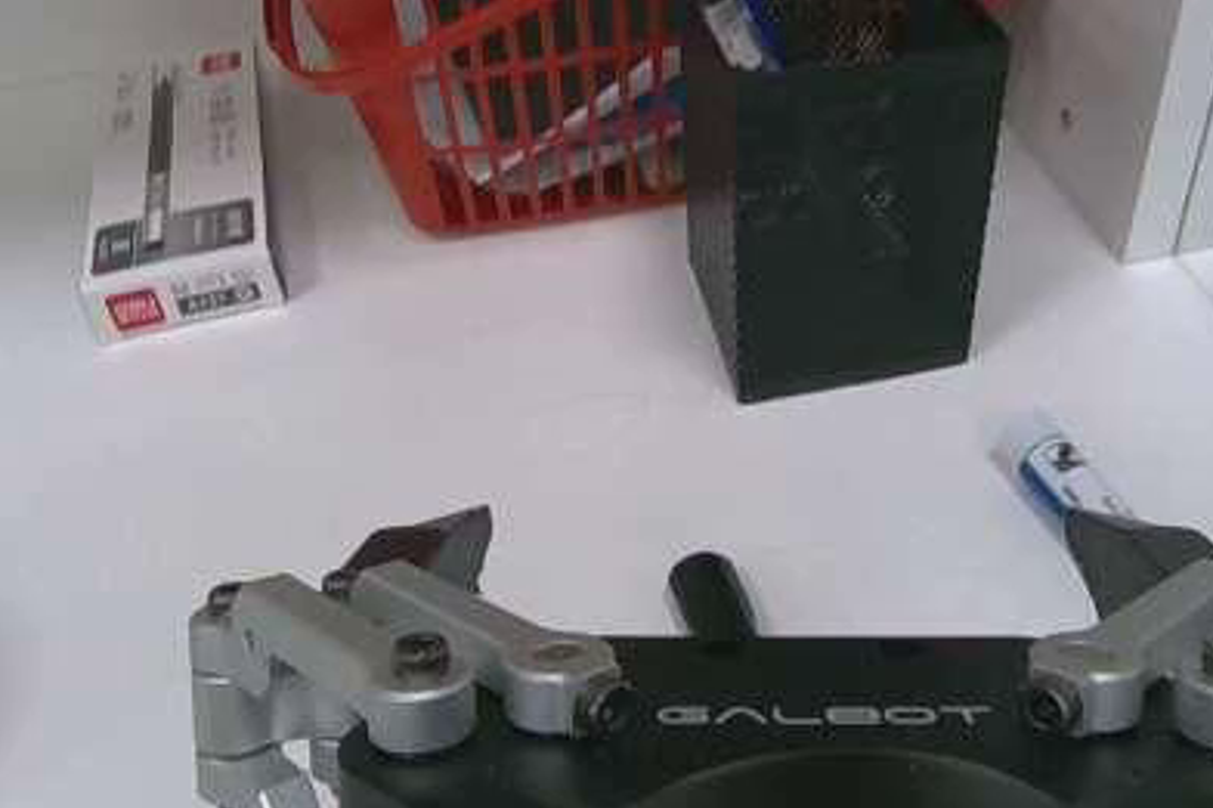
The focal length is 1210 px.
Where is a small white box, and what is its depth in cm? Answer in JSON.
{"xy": [184, 199], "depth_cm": 39.4}
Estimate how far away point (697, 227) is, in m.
0.362
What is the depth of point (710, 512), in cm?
31.7
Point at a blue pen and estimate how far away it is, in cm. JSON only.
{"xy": [1075, 478], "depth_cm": 30.3}
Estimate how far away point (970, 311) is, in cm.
34.4
